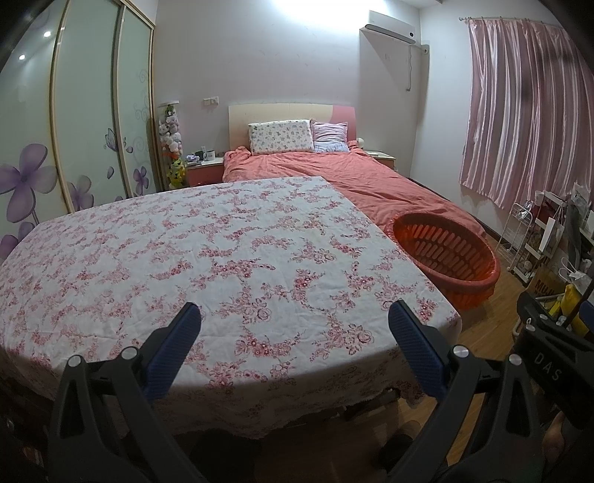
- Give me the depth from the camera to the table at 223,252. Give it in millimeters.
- The table at 223,252 sits about 346 millimeters away.
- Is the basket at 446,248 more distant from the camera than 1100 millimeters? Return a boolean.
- false
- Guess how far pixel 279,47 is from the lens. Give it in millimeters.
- Around 1814 millimeters.
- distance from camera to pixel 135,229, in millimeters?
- Maybe 407 millimeters.
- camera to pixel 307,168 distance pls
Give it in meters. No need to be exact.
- 1.75 meters, roughly.
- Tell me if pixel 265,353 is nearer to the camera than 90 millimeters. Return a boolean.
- false
